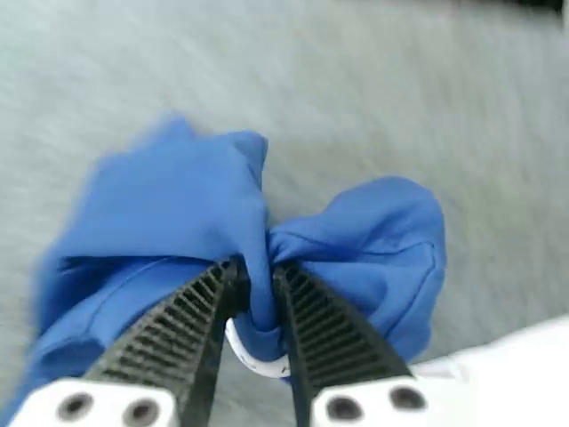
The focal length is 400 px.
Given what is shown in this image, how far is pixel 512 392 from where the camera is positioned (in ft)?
0.744

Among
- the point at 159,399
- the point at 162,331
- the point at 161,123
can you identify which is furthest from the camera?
the point at 161,123

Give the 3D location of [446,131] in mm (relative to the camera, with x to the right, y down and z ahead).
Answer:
(111, -51, 269)

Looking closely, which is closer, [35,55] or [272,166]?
[272,166]

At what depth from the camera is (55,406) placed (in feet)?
0.231

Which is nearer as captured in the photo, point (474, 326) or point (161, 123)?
point (474, 326)

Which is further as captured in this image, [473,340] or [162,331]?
[473,340]

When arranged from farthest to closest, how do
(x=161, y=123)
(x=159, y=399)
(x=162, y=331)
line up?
(x=161, y=123) > (x=162, y=331) > (x=159, y=399)

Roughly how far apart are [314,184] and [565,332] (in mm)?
171

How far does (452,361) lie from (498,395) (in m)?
0.029

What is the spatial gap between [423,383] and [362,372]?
0.012 metres

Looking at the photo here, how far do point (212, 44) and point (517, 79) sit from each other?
213mm

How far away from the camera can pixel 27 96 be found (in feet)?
0.993

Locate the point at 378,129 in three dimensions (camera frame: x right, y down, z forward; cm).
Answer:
(6.7, -5.3, 27.4)

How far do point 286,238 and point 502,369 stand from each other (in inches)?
6.79

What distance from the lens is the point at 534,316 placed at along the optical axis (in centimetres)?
24.2

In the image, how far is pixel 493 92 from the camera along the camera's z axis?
0.271 metres

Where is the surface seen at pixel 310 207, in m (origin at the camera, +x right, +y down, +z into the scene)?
(0.021, 0.000, 0.267)

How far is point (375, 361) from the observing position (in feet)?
0.284

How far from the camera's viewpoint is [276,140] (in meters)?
0.278

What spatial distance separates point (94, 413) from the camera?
0.069 metres

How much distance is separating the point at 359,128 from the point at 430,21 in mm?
92

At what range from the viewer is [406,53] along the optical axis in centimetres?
28.2
